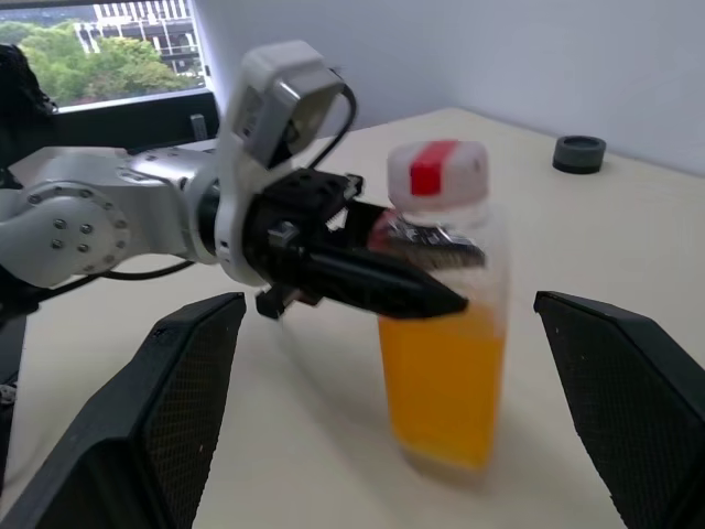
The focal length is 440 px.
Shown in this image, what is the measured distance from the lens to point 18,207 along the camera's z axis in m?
0.218

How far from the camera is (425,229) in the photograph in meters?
0.167

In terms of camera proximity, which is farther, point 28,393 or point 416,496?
point 28,393

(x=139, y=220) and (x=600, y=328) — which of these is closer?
(x=600, y=328)

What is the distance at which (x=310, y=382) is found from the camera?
31.7 cm

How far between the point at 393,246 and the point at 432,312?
0.031m

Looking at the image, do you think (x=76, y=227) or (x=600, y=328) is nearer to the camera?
(x=600, y=328)

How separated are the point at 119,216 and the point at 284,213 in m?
0.099

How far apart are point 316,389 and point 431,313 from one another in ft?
0.553

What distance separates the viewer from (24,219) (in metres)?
0.215

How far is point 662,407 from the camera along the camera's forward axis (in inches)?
2.47

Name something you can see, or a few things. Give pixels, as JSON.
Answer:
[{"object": "orange drink", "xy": [443, 381]}]

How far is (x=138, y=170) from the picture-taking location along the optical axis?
0.240 metres

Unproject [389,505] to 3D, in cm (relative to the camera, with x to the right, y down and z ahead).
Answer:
(2.4, 13.4, 23.9)

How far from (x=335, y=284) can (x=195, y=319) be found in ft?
0.371

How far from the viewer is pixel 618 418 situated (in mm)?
72

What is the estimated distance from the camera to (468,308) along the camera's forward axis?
0.171 meters

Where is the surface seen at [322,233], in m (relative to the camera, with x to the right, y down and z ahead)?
(-0.011, -0.015, 0.206)
